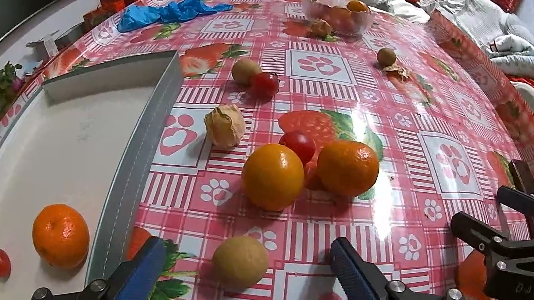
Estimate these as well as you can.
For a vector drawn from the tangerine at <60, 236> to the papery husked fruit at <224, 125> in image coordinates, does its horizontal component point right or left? Right.
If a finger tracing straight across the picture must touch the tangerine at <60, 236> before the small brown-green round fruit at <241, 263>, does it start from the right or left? Left.
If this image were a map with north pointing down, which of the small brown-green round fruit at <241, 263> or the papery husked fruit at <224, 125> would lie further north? The small brown-green round fruit.
